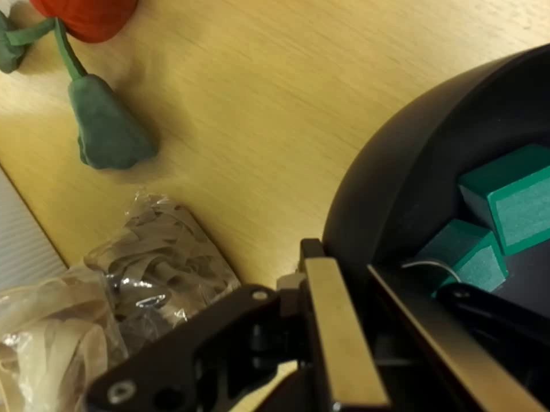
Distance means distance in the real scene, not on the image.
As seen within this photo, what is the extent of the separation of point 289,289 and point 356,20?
0.24 m

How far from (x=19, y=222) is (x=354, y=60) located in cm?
31.7

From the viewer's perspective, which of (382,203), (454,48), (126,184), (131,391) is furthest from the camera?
(126,184)

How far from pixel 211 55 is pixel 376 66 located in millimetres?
124

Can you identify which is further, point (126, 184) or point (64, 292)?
point (126, 184)

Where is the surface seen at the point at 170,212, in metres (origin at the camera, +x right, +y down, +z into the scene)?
(-0.085, 0.005, 0.338)

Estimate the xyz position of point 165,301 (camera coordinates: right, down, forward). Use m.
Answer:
(-0.066, 0.057, 0.248)

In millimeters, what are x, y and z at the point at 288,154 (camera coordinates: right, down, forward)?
(10, -40, 333)

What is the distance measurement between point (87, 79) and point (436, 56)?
247 mm

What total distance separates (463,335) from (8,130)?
40.8cm

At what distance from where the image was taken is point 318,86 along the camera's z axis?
12.40 inches

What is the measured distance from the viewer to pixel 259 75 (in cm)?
32.1

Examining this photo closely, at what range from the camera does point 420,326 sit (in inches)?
3.97

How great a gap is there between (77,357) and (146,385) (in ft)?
0.44

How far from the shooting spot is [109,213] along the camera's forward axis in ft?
1.24

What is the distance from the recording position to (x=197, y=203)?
35.8 centimetres

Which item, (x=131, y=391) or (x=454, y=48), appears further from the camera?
(x=454, y=48)

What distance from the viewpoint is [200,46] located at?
32.3cm

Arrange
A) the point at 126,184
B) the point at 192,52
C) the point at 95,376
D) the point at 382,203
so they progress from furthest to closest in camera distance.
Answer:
the point at 126,184
the point at 192,52
the point at 95,376
the point at 382,203

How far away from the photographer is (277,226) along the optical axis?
1.149 feet

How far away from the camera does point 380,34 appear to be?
299mm

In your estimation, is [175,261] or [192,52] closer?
[175,261]

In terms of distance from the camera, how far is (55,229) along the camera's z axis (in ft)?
1.29
